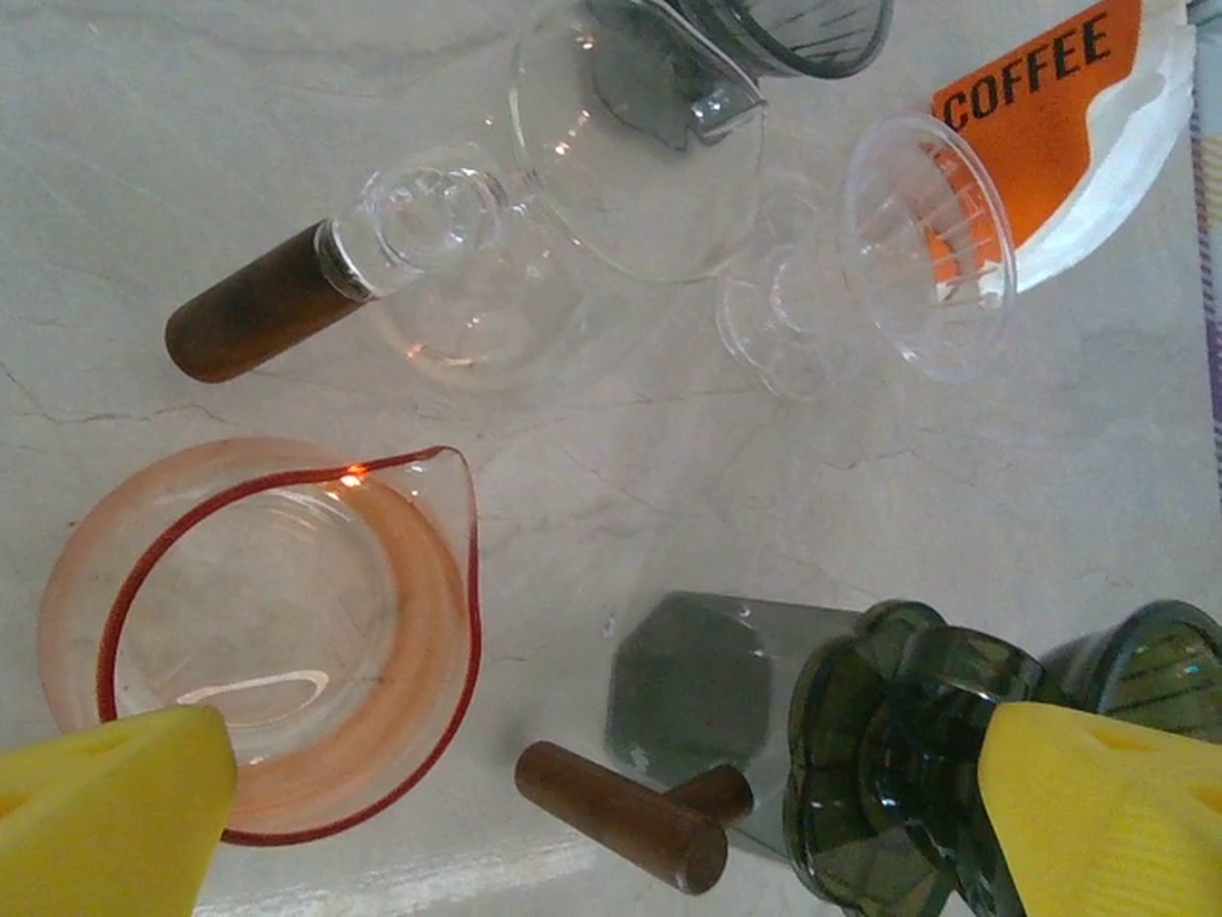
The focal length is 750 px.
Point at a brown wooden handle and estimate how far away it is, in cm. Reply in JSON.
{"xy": [621, 820], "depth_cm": 20.7}
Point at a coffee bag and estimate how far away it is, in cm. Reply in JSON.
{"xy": [1060, 115], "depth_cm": 37.5}
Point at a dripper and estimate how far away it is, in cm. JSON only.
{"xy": [913, 772], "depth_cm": 19.2}
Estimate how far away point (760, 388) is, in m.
0.344
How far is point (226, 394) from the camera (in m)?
0.227
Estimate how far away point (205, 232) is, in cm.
22.7
